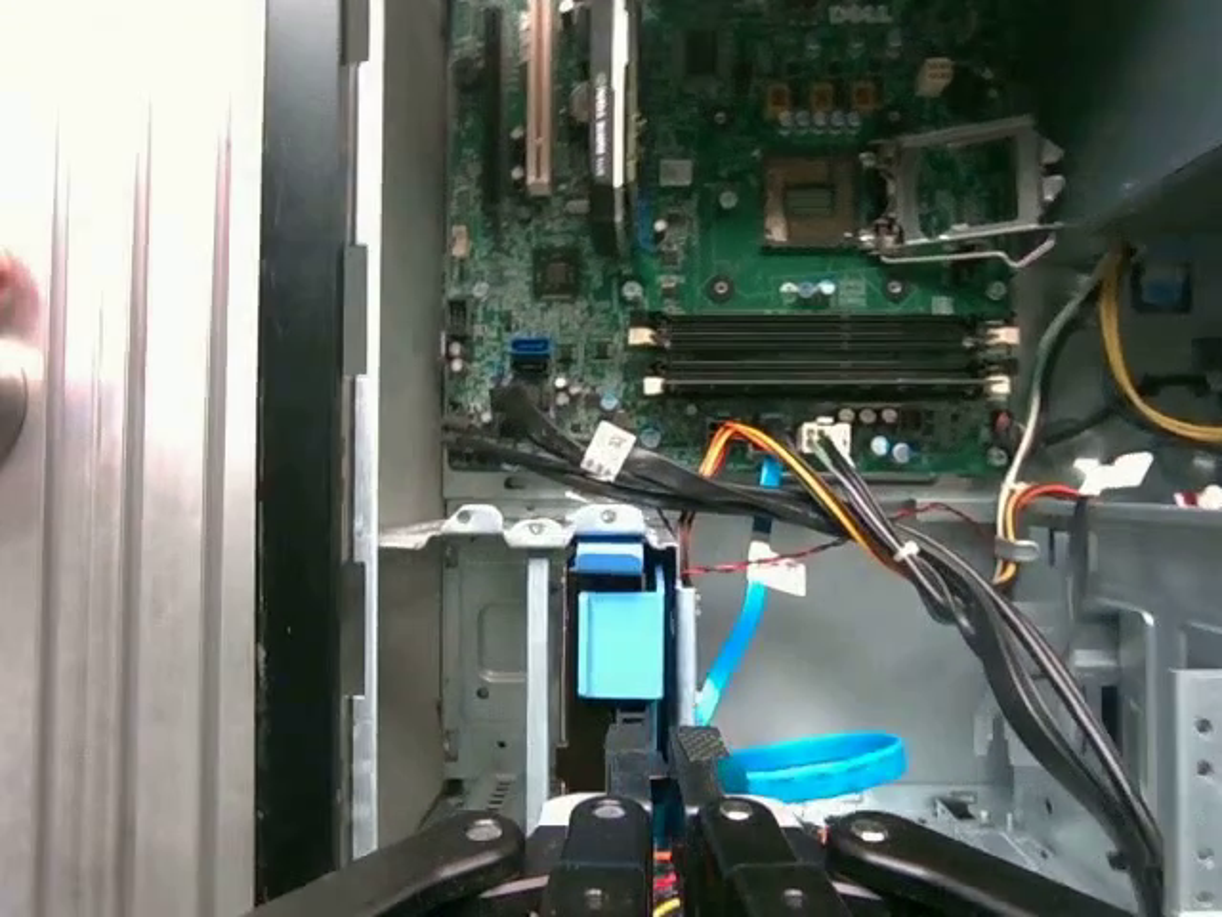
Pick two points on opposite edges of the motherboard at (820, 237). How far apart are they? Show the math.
Real size ≈ 24.8 cm
Edges: (449, 237), (1051, 237)
Size in pixels = 1051 - 449 = 602 px
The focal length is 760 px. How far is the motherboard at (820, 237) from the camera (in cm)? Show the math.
Depth = focal length · real size / size in pixels = 760 · 24.8 / 602 = 31.3 cm
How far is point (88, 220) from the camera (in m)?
0.362
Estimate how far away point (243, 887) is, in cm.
35.1
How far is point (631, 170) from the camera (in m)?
0.263
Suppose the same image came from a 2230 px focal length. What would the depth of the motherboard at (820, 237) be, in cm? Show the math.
Depth = focal length · real size / size in pixels = 2230 · 24.8 / 602 = 91.9 cm
